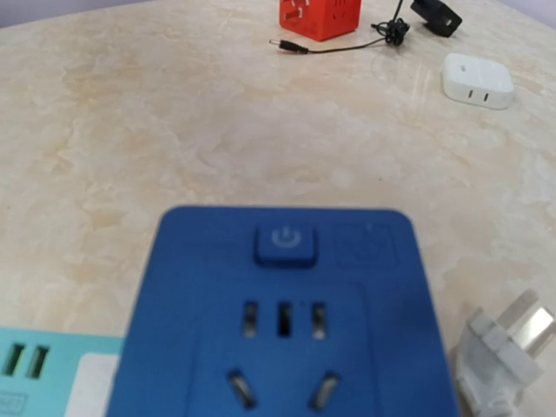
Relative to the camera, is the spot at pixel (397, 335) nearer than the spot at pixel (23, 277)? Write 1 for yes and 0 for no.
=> 1
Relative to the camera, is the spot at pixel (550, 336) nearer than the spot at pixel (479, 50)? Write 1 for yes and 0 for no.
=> 1
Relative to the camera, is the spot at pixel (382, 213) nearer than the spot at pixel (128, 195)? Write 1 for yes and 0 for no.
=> 1
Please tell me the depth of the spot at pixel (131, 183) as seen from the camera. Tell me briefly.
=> Maybe 24.9 centimetres.
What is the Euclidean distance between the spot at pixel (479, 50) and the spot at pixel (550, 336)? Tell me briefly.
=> Roughly 36.1 centimetres.
